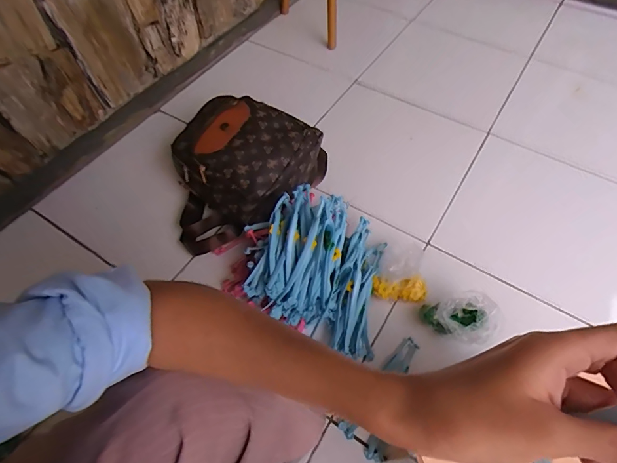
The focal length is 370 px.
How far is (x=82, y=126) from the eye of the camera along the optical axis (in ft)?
2.757

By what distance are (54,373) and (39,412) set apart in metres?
0.025

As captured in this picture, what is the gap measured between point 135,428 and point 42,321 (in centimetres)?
10.0

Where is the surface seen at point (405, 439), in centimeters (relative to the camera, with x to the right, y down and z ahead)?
(4.4, 9.5, 17.2)

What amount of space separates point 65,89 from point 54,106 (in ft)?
0.139

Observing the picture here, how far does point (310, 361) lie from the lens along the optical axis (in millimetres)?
213

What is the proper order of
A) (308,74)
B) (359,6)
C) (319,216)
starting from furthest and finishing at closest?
1. (359,6)
2. (308,74)
3. (319,216)

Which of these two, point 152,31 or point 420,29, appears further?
point 420,29

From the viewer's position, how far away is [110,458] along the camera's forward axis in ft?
0.874

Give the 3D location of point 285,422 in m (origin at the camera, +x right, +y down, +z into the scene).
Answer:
(-0.024, 0.201, 0.394)

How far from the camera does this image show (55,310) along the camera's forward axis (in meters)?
0.228

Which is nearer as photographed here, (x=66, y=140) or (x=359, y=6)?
(x=66, y=140)

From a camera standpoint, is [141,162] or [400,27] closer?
[141,162]

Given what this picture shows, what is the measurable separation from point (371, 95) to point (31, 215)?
852mm

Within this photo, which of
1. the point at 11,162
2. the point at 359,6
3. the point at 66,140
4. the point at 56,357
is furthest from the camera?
the point at 359,6

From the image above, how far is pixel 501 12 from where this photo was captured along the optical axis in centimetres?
122.1

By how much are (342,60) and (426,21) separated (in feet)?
1.073

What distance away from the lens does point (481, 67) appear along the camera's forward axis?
45.75 inches

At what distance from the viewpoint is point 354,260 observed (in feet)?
2.250

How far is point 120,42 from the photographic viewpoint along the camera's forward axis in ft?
2.794

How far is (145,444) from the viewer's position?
0.258 metres

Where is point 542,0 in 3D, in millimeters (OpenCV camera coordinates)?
(776, -766, 1243)

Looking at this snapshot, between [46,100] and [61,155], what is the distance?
0.416ft
